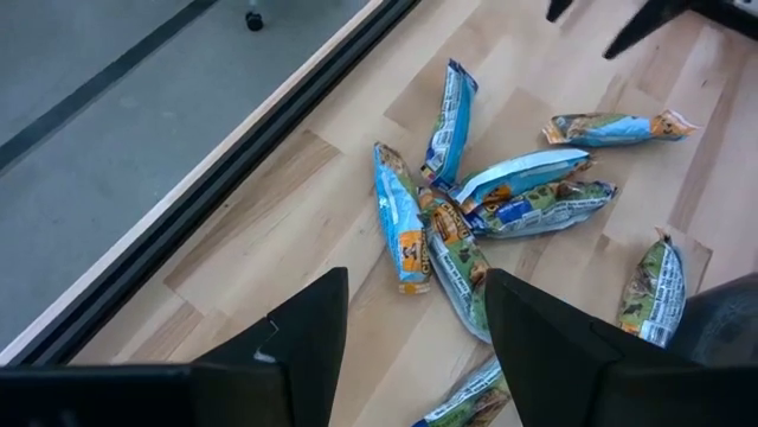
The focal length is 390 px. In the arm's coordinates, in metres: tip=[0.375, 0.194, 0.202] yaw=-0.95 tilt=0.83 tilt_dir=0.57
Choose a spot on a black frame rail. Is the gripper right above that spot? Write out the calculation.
Black frame rail: pixel (56, 344)
Spot straight below the gripper: (381, 365)
Error right in the image ≈ -0.221 m
Error up in the image ≈ 0.009 m
Image right, in the arm's axes = (cos(yaw), sin(yaw)) = (cos(-0.95), sin(-0.95)) = (0.582, -0.813)
Image up, in the arm's axes = (-sin(yaw), cos(yaw)) = (0.813, 0.582)
Move = error right · image right + error up · image up = -0.221 · (0.582, -0.813) + 0.009 · (0.813, 0.582) = (-0.121, 0.185) m
Goal = tip + move = (0.375, 0.194) + (-0.121, 0.185) = (0.254, 0.379) m
Length of the move = √((-0.121)² + 0.185²) = 0.221 m
Lined up (within 0.02 m)? 0.221 ≥ 0.02, so no
